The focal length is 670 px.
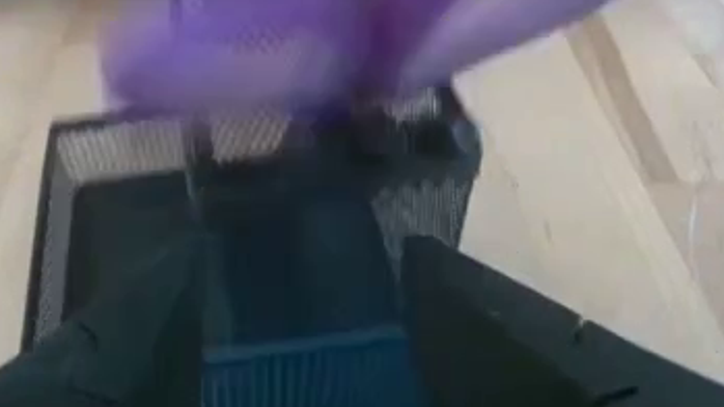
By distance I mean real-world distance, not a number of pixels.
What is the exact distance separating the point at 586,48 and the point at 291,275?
21.5cm

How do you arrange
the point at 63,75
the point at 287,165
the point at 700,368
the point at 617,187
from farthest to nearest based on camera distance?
1. the point at 63,75
2. the point at 617,187
3. the point at 700,368
4. the point at 287,165

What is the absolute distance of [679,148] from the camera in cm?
26.6

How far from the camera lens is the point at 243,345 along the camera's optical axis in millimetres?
149

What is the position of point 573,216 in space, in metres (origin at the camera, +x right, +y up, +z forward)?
(0.070, -0.004, 0.244)

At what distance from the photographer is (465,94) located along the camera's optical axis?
11.25 inches

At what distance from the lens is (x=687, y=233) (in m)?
0.24

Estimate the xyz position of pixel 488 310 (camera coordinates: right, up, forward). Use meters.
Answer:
(0.014, -0.012, 0.079)

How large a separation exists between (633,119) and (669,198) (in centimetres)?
4.0

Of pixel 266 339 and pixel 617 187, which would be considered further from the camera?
pixel 617 187

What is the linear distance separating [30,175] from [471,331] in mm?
220

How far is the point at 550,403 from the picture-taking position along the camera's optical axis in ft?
0.22

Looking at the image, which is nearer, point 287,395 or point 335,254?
point 335,254

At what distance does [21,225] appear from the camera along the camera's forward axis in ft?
0.76

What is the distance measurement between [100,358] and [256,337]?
89mm

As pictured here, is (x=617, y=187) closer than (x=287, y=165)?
No

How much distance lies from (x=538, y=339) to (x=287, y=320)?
8.3cm

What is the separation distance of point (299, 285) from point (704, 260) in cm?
15.1

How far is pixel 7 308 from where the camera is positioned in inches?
8.25

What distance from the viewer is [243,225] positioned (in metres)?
0.13

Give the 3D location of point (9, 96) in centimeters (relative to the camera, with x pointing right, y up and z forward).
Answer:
(-15.8, 4.7, 27.8)

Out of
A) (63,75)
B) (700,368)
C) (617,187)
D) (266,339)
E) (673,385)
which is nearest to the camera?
(673,385)

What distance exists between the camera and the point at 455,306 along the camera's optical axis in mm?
86
